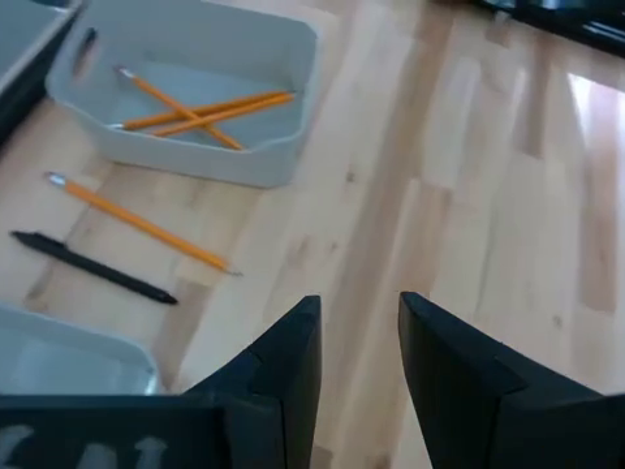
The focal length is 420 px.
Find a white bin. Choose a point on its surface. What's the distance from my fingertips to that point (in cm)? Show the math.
Where the fingertips would meet: at (358, 312), depth ≈ 11.0 cm
White bin: at (215, 52), depth ≈ 41.0 cm
Forward = object depth − fingertip depth = 41.0 − 11.0 = 30.0 cm
Right of the fingertips ≈ -11.2 cm
Down from the fingertips ≈ -20.1 cm
Distance = √(forward² + right² + down²) = √(30.0² + (-11.2)² + (-20.1)²) = 37.8 cm
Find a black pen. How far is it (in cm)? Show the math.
Location: (38, 241)
Edges: (14, 231), (176, 302)
Size in pixels = √((176 − 14)² + (302 − 231)²) = 177 px
Actual size ≈ 14.3 cm
Distance from the camera = focal length × actual size ÷ size in pixels = 420 × 14.3 ÷ 177 = 33.9 cm
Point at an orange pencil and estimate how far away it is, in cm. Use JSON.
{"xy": [279, 99], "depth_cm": 42.1}
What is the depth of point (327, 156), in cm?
41.7
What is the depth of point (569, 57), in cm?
53.4
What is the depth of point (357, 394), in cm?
33.0
